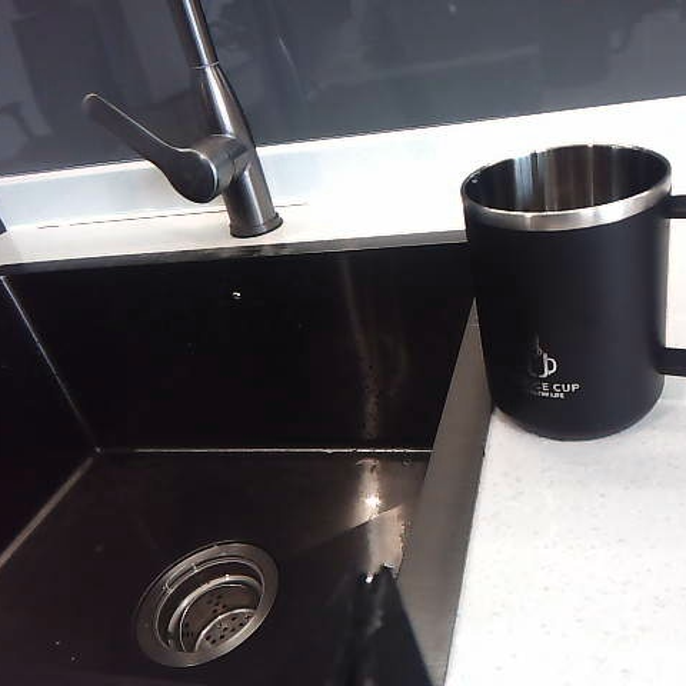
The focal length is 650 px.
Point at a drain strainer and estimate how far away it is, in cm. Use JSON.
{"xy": [207, 602], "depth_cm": 45.3}
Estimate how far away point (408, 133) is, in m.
0.591
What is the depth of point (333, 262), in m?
0.502
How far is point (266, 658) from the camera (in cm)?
40.3
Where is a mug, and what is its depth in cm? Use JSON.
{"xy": [575, 286], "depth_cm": 25.2}
